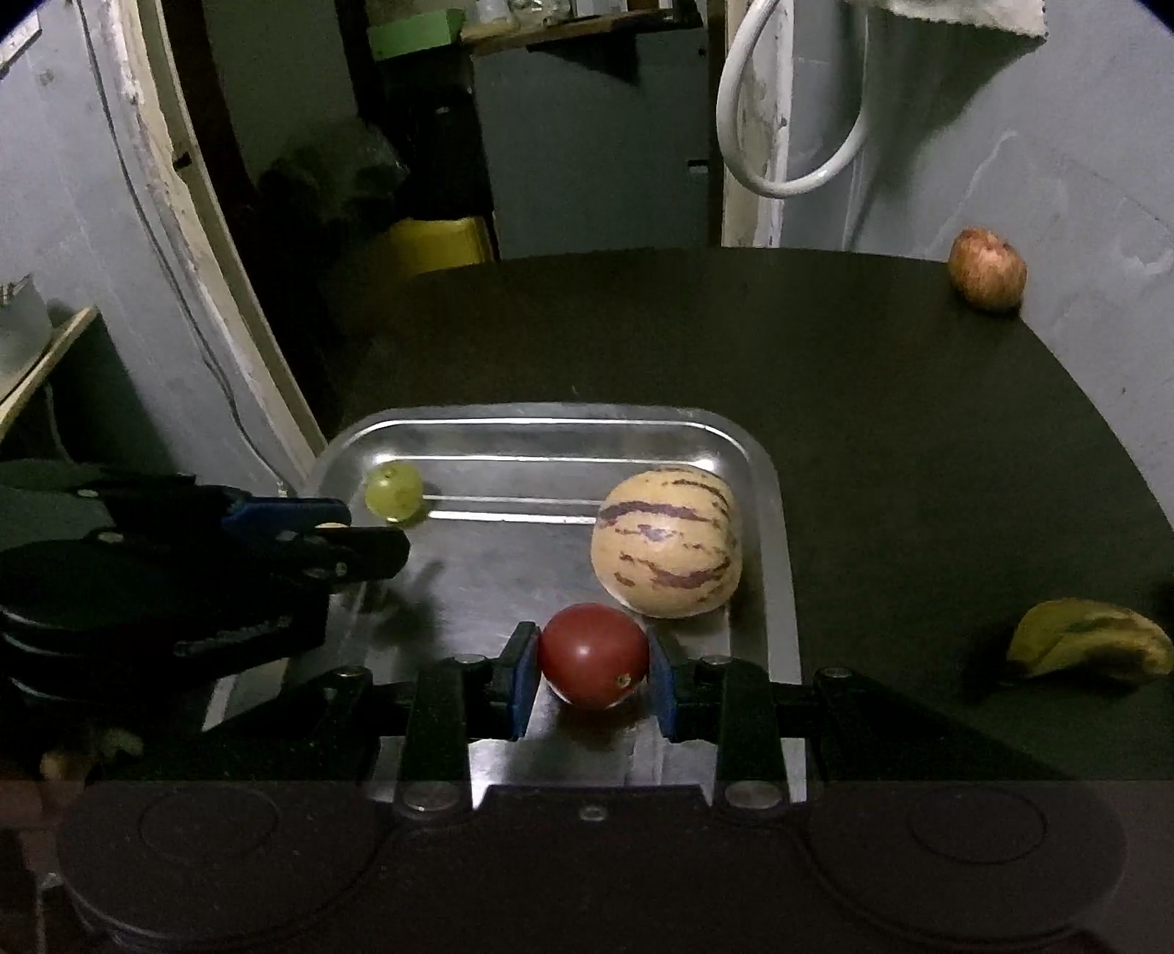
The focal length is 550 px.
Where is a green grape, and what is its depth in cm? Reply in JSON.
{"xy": [394, 492], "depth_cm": 21.6}
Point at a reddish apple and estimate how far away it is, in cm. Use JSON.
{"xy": [986, 271], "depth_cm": 29.0}
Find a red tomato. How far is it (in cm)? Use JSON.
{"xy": [594, 654], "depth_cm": 13.1}
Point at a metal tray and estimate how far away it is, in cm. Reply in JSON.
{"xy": [777, 529], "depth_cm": 19.9}
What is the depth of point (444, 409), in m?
0.25
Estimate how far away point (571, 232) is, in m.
0.97
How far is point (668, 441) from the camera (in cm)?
24.0
